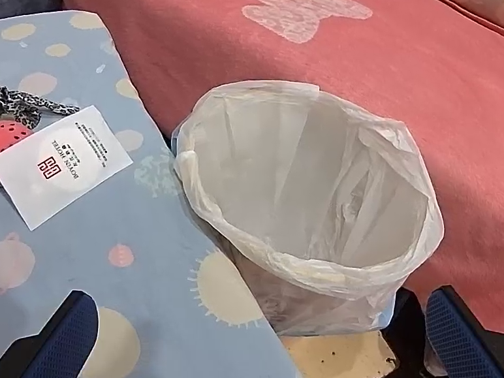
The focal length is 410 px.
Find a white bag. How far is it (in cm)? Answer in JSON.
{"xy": [307, 201], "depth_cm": 52.0}
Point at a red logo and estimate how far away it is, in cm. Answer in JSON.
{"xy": [48, 167], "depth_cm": 29.0}
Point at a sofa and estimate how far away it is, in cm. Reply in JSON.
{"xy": [327, 5], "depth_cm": 62.5}
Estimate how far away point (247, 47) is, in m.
0.488
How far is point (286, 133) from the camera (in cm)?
47.6
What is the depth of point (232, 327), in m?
0.263
